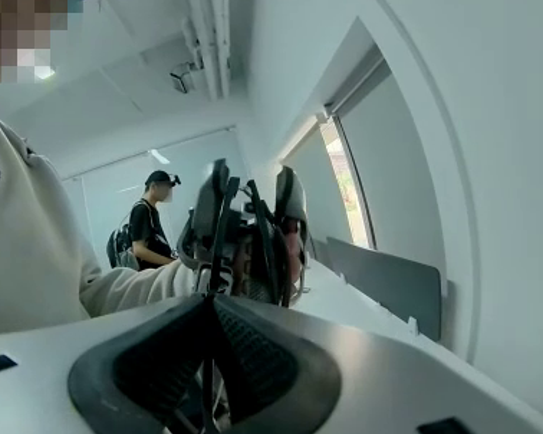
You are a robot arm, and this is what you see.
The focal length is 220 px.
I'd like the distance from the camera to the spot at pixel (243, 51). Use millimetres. 1991 millimetres
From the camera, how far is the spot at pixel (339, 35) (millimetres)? 660 millimetres
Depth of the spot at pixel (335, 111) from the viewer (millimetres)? 1199 millimetres
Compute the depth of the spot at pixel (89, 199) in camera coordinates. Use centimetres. 204.4 centimetres
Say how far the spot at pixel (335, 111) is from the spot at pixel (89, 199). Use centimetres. 279.0 centimetres
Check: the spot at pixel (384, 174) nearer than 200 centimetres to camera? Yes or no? yes
